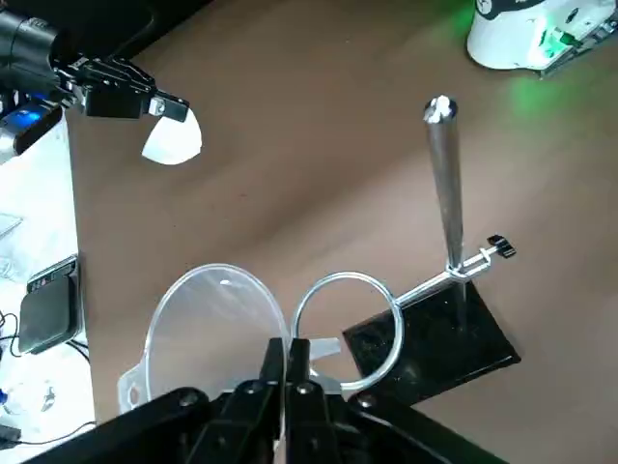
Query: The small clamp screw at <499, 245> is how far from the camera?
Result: 9.5 in.
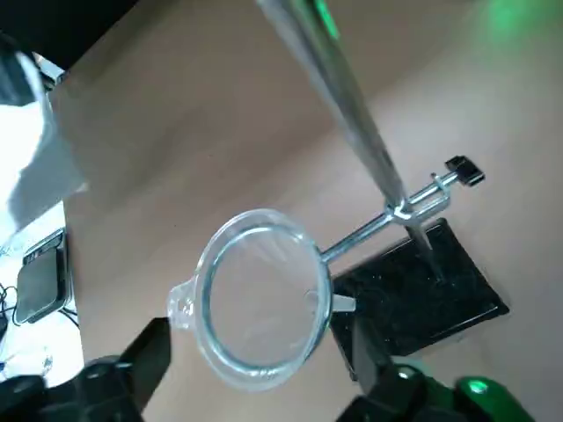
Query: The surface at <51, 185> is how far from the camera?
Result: 10.9 in.
